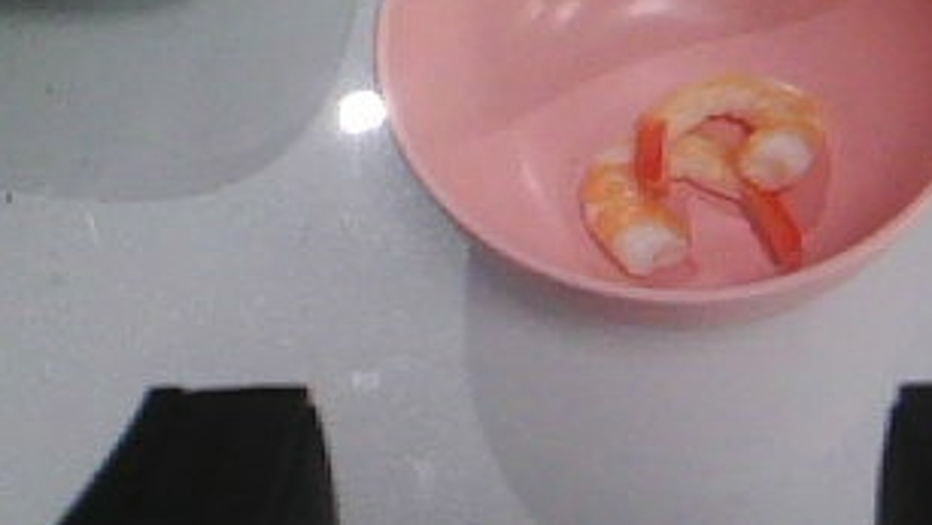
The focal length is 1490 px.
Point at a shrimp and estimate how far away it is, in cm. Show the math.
Pixel: (636, 229)
Edge pixels: (588, 170), (671, 267)
Span in pixels = √((671 - 588)² + (267 - 170)²) = 128 px
Physical span ≈ 3.1 cm
Distance from the camera = focal length · physical span / span in pixels = 1490 · 3.1 / 128 = 36.1 cm
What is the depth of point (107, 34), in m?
0.407
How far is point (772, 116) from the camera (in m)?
0.364
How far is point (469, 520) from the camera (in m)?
0.330
